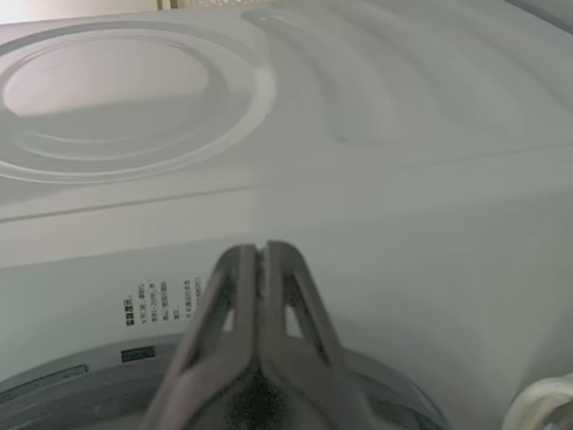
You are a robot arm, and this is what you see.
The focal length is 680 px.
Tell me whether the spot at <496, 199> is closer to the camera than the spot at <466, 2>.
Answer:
yep
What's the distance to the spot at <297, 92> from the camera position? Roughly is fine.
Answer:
around 541 millimeters
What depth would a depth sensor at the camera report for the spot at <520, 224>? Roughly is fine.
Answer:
around 445 millimeters
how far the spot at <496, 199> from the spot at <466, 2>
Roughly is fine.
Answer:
around 427 millimeters
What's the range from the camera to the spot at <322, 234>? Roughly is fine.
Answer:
around 404 millimeters
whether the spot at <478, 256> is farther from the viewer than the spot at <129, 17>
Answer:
nope
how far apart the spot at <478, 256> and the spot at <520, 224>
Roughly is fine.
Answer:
around 33 millimeters
